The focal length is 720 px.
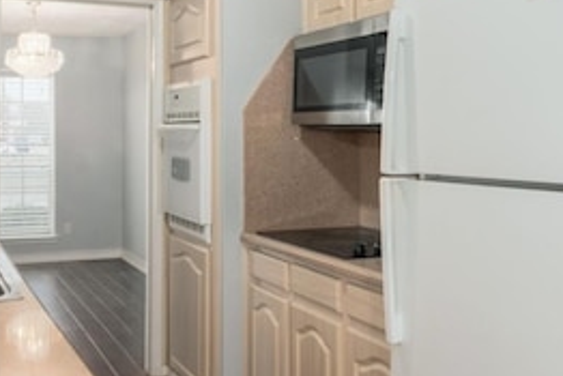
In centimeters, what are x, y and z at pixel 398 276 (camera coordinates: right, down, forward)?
(30, 23, 192)

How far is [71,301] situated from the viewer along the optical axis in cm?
545

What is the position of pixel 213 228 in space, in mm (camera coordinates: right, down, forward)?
(-313, 182, 3235)

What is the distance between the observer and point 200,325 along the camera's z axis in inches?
134

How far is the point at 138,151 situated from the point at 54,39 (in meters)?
1.46

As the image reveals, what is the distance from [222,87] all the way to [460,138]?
1.63 metres

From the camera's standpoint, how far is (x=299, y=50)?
10.3 ft

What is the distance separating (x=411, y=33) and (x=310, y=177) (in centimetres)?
151

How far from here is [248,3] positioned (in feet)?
10.5

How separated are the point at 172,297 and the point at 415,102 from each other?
7.42ft

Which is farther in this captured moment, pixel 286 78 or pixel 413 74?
pixel 286 78

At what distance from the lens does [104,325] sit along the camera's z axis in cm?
488

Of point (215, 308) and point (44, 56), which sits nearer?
point (215, 308)

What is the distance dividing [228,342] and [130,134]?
4.32 metres

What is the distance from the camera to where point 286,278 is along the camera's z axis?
288 cm

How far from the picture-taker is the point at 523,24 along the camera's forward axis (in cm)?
155

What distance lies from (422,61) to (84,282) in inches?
193

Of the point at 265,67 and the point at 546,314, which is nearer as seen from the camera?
the point at 546,314

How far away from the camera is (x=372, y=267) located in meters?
2.35

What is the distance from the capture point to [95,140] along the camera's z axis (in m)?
7.21

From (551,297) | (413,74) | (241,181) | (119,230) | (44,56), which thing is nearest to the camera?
(551,297)

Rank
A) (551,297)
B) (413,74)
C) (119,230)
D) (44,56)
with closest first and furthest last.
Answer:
(551,297) → (413,74) → (44,56) → (119,230)

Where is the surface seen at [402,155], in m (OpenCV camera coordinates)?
(0.31, -0.09, 1.90)
